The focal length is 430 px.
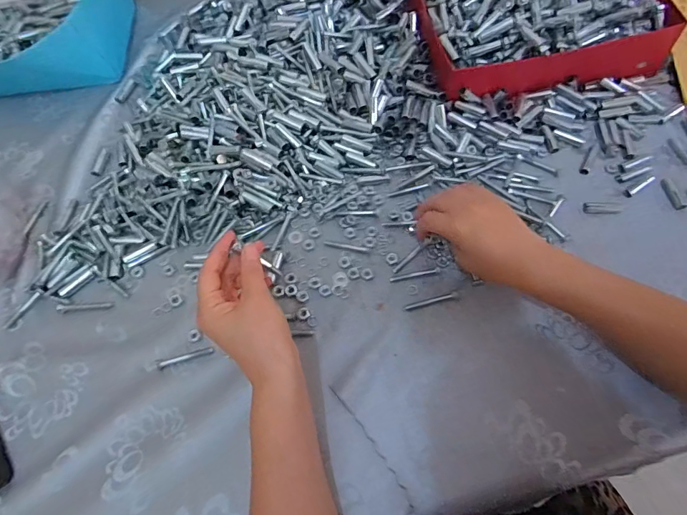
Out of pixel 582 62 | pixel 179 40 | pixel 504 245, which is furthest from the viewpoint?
pixel 179 40

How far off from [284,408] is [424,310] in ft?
0.605

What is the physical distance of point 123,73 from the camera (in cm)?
65.6

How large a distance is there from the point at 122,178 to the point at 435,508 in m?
0.508

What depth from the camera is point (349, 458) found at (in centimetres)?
40.2

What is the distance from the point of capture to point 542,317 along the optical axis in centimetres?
44.2

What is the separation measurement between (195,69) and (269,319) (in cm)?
41.6

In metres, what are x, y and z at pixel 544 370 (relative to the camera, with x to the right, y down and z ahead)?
(0.201, 0.113, 0.421)

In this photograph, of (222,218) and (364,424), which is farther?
(222,218)

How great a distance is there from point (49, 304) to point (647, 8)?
0.790 metres

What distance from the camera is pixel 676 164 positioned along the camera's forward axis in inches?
19.71

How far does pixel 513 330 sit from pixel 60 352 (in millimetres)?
476

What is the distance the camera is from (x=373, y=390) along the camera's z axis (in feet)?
1.391

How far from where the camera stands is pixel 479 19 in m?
0.510

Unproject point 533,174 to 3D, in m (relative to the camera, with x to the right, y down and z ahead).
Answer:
(0.230, -0.100, 0.512)

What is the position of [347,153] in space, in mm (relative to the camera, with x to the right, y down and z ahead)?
(6, -128, 536)

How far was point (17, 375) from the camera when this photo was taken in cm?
46.6

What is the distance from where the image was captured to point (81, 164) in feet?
1.940

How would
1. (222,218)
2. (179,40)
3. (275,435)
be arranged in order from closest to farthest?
(275,435)
(222,218)
(179,40)

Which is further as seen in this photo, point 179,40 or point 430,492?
point 179,40

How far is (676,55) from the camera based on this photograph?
1.825ft

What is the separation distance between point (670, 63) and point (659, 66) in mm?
14
